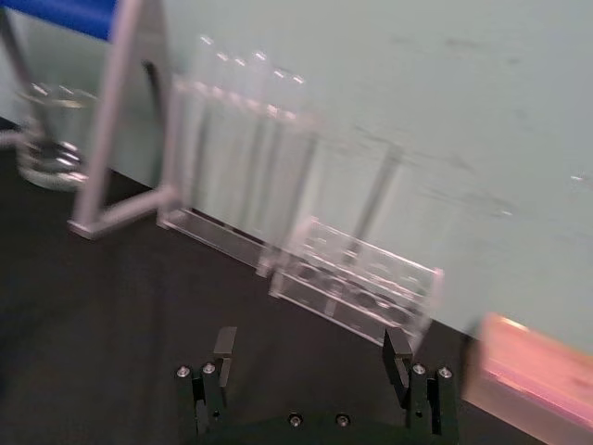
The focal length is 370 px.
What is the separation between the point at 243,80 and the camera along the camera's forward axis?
1.253ft

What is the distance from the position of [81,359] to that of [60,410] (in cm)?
4.1

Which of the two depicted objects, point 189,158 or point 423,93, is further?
point 189,158

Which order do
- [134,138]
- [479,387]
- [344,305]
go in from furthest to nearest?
[134,138] → [344,305] → [479,387]

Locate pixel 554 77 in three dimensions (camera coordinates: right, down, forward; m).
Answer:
(0.226, -0.126, 0.313)

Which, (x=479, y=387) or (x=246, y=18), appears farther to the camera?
(x=246, y=18)

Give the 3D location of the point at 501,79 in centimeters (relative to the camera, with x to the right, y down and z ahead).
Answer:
(18.9, -13.1, 33.0)

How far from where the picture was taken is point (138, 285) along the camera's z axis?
35.9 centimetres

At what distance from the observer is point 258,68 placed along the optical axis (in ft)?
1.203

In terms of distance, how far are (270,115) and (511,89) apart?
0.748 ft

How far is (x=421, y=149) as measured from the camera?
0.379m

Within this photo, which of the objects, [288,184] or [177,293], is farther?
[288,184]

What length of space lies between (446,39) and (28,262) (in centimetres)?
45.1

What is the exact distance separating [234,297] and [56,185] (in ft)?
0.993

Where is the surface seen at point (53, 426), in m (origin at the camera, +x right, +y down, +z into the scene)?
(-0.153, 0.130, 0.230)

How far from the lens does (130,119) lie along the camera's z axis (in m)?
0.536

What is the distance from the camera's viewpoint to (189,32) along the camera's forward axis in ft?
1.474

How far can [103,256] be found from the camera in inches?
15.15

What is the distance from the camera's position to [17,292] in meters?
0.315

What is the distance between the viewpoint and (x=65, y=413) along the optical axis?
239 millimetres

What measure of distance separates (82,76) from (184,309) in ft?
1.406

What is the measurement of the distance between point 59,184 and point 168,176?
0.165 meters

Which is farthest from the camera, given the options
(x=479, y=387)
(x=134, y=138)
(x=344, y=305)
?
(x=134, y=138)
